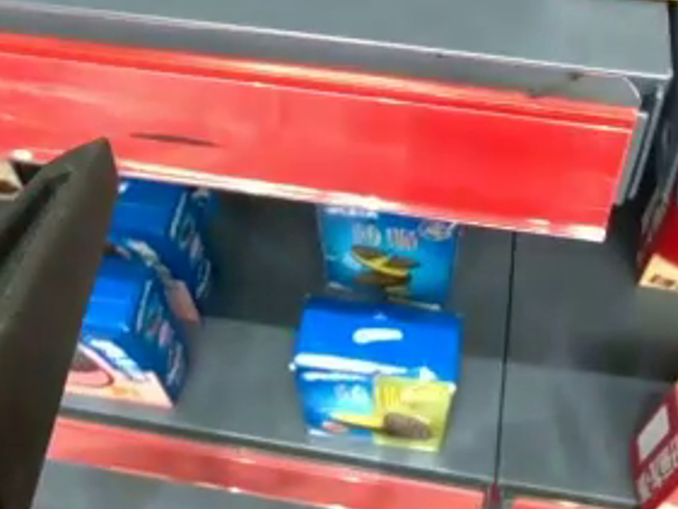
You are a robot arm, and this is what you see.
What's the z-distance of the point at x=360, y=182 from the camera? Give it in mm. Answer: around 228 mm
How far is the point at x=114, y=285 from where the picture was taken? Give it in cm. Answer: around 51.0 cm
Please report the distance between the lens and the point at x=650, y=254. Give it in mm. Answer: around 595 mm
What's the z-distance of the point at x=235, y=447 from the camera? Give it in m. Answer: around 0.588 m
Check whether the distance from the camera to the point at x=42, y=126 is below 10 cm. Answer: no
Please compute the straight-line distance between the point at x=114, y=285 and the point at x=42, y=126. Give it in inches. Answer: around 11.1 in
